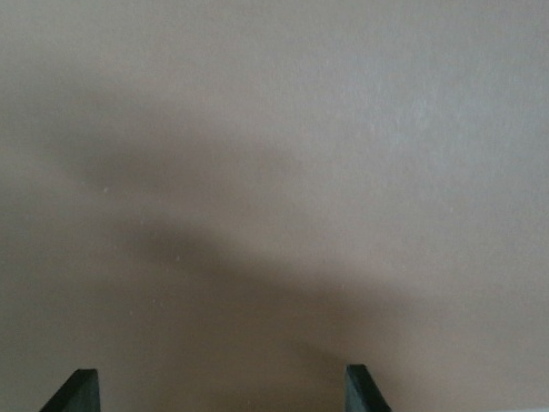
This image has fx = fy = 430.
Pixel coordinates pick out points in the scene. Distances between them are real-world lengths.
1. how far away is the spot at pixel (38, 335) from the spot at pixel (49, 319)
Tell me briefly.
~1.6 cm
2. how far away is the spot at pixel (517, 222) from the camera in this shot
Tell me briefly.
Estimated at 27.4 cm.
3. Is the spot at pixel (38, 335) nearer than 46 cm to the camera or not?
Yes.
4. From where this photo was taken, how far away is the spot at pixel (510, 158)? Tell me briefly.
26.6 cm.
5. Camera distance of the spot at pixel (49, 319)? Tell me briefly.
Roughly 28.8 cm.
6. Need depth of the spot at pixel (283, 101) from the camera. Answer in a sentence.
The spot at pixel (283, 101) sits about 25.9 cm away.
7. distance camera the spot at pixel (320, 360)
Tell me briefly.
Somewhere near 29.4 cm.
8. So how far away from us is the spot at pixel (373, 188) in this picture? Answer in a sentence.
The depth is 26.9 cm.
